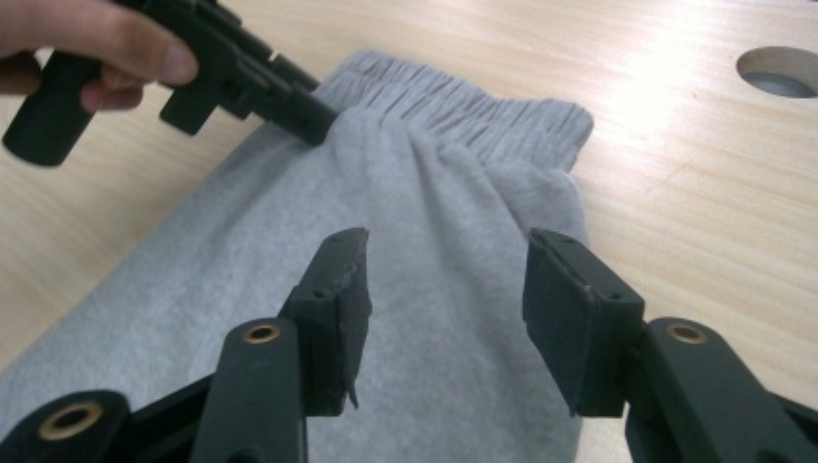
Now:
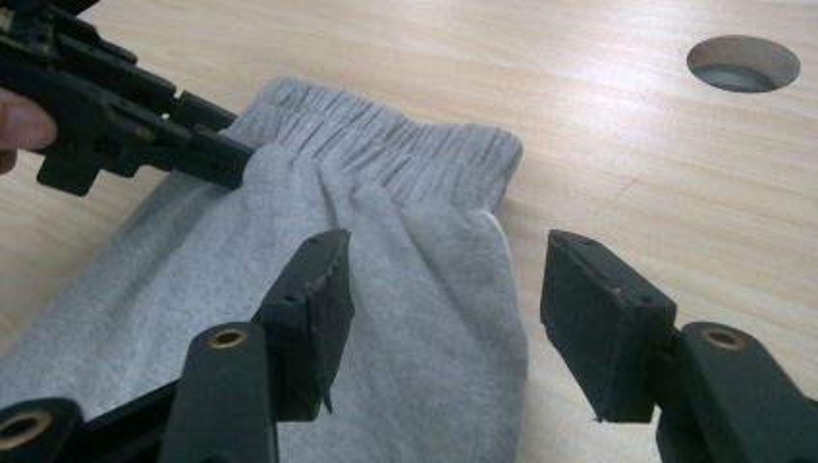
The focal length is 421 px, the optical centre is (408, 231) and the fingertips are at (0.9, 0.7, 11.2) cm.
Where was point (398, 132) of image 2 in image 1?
[477, 103]
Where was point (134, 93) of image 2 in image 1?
[246, 49]
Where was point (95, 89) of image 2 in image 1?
[226, 40]
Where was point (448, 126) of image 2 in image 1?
[525, 100]
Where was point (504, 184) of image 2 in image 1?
[576, 152]
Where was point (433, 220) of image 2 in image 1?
[515, 175]
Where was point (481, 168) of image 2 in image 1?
[557, 136]
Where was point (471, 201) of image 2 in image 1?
[548, 163]
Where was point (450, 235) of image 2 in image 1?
[532, 188]
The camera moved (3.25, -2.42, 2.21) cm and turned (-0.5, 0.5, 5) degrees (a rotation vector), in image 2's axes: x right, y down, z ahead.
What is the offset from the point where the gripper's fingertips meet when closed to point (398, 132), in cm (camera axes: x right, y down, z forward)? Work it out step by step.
In image 1: (477, 103)
Lens distortion: small
Without the rotation = (477, 103) rotated by (0.5, -0.5, -5) degrees = (462, 94)
Parallax in x = 462 - 398 = 64 px
Pixels from centre = 462 - 408 = 54 px
Depth = (focal length * move right - pixels from centre * move ahead) / parallax = (421 * 3.25 - 54 * 2.21) / 64 = (1368.25 - 119.34) / 64 = 1248.91 / 64 = 19.5 cm
Right of the camera = (x - centre x) * depth / focal length = (398 - 408) * 19.5 / 421 = -0.5 cm
Down from the camera = (y - centre y) * depth / focal length = (132 - 231) * 19.5 / 421 = -4.6 cm
Offset = (right, down, depth) - fingertips = (-0.5, -4.6, 19.5) - (0.9, 0.7, 11.2) = (-1.4, -5.3, 8.3) cm
Is that point where the fingertips would close? no
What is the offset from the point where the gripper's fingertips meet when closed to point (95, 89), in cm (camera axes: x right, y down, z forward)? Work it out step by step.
In image 1: (226, 40)
Lens distortion: small
Without the rotation = (226, 40) rotated by (0.5, -0.5, -5) degrees = (205, 52)
Parallax in x = 205 - 95 = 110 px
Pixels from centre = 205 - 408 = -203 px
Depth = (focal length * move right - pixels from centre * move ahead) / parallax = (421 * 3.25 - (-203) * 2.21) / 110 = (1368.25 - (-448.63)) / 110 = 1816.88 / 110 = 16.5 cm
Right of the camera = (x - centre x) * depth / focal length = (95 - 408) * 16.5 / 421 = -12.3 cm
Down from the camera = (y - centre y) * depth / focal length = (89 - 231) * 16.5 / 421 = -5.6 cm
Offset = (right, down, depth) - fingertips = (-12.3, -5.6, 16.5) - (0.9, 0.7, 11.2) = (-13.2, -6.3, 5.3) cm
Is that point where the fingertips would close? no
